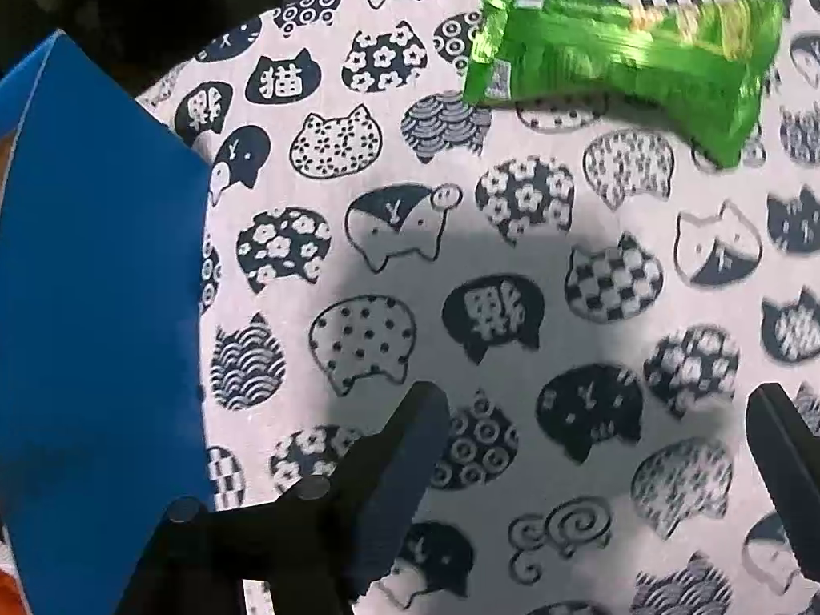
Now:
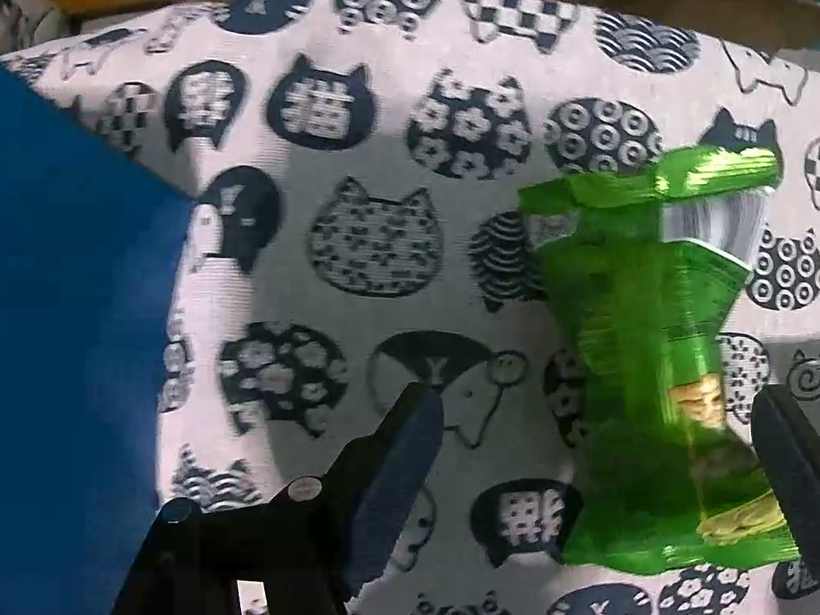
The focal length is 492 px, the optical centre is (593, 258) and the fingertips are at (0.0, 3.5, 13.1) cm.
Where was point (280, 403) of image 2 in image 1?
[284, 264]
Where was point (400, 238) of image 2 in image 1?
[352, 136]
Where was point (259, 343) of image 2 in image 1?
[265, 226]
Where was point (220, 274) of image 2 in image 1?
[233, 194]
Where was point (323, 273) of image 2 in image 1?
[303, 172]
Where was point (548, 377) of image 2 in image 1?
[479, 195]
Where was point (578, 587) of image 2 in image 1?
[559, 372]
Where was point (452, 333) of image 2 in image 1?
[401, 184]
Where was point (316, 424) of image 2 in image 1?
[312, 272]
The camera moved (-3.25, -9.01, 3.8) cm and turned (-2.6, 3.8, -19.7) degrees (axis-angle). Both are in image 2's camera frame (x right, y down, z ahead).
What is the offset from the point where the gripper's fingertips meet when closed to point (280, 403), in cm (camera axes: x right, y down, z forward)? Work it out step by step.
In image 1: (284, 264)
Lens distortion: too large to triangulate
Depth ~ 11.9 cm
Right of the camera ~ -9.2 cm
Down from the camera ~ 4.3 cm
Offset = (right, down, depth) - fingertips = (-9.2, 4.3, 11.9) - (0.0, 3.5, 13.1) = (-9.2, 0.8, -1.2) cm
Would the fingertips close on that exact spot? no
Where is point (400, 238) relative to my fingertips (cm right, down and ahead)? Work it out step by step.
In image 1: (352, 136)
Lens distortion: too large to triangulate
Depth ~ 14.4 cm
Right of the camera ~ -6.0 cm
Down from the camera ~ -0.6 cm
Offset = (right, down, depth) - fingertips = (-6.0, -0.6, 14.4) - (0.0, 3.5, 13.1) = (-6.0, -4.1, 1.3) cm
Would the fingertips close on that exact spot? no
